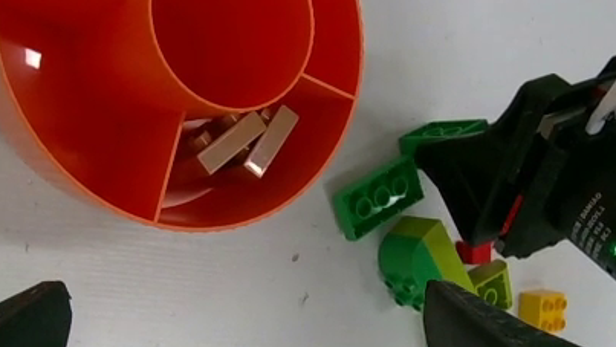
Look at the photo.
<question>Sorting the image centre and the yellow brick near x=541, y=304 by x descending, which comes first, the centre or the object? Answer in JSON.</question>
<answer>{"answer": "the object"}</answer>
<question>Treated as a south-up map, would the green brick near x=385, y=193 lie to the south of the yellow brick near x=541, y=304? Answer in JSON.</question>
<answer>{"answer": "yes"}</answer>
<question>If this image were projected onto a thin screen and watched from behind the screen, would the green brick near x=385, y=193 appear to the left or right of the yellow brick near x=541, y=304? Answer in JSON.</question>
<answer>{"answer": "right"}</answer>
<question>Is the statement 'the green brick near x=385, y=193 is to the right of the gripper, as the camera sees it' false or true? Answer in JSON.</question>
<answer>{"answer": "true"}</answer>
